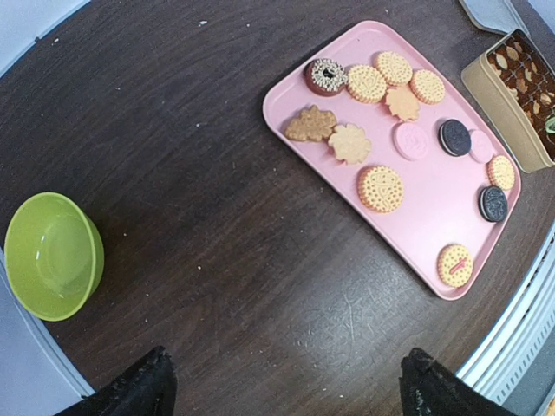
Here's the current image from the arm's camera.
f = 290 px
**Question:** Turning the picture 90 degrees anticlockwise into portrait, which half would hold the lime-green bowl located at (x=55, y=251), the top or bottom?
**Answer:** Bottom

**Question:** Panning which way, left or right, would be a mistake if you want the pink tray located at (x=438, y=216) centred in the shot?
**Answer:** Left

